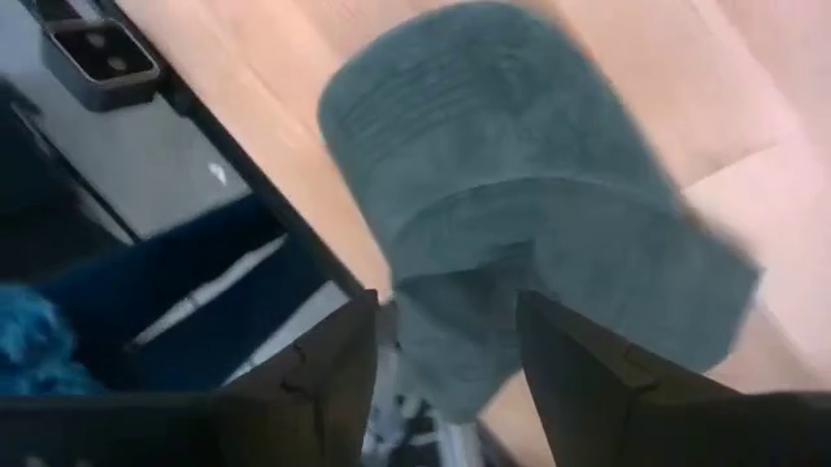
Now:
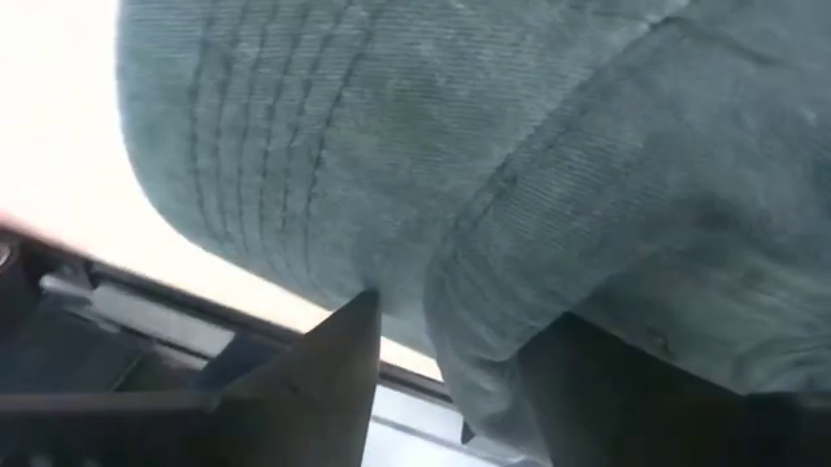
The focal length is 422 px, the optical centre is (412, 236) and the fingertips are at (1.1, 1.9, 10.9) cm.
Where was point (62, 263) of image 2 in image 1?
[175, 90]
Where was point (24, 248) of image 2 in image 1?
[164, 71]
